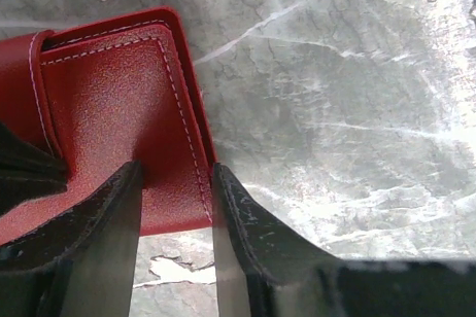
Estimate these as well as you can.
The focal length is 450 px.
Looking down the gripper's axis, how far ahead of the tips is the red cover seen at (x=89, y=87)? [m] Around 0.018 meters forward.
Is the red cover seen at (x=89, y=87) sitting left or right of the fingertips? Should be left.
